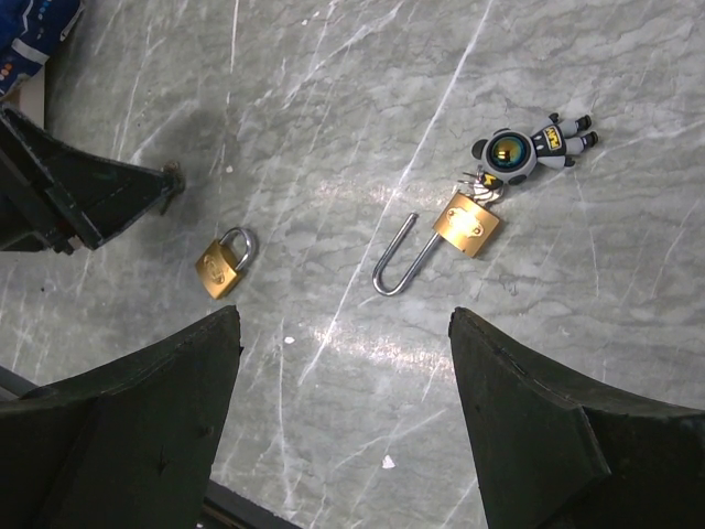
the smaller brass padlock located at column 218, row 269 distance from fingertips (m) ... 0.211
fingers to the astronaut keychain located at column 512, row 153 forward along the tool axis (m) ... 0.102
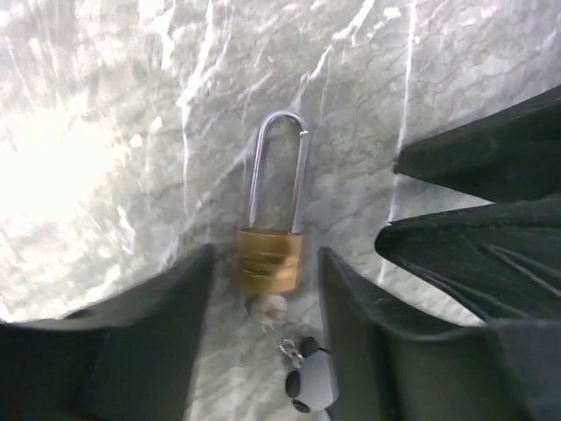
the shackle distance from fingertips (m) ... 0.063
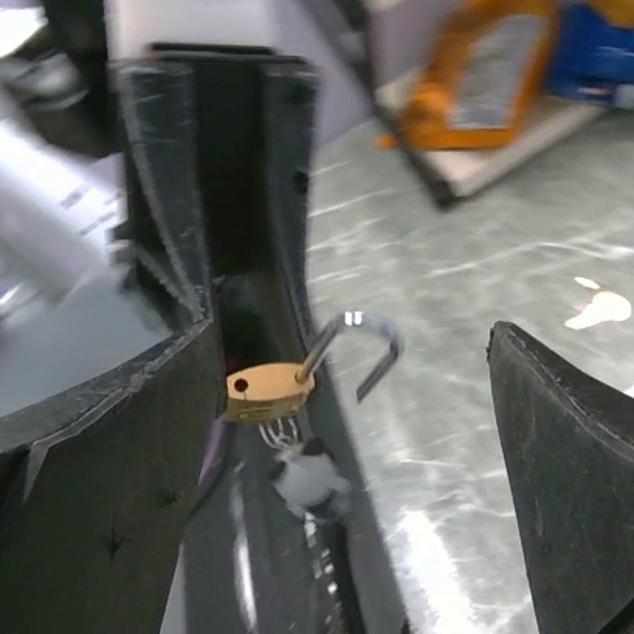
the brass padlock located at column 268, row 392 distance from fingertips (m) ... 0.073
